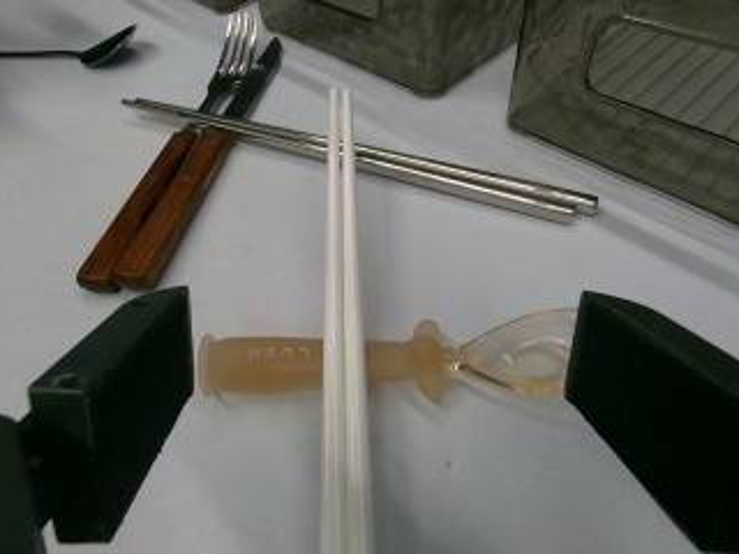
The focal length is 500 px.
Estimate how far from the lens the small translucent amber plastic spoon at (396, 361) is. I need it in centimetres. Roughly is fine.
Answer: Approximately 16 cm.
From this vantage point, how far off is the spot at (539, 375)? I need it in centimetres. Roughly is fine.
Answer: Approximately 16 cm.
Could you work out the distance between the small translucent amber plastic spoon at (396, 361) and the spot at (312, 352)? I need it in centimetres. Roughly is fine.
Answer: Approximately 3 cm.
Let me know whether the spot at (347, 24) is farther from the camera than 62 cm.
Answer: No.
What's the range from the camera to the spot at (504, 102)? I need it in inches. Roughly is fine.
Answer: Approximately 10 in.
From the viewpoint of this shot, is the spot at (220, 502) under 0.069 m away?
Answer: No.
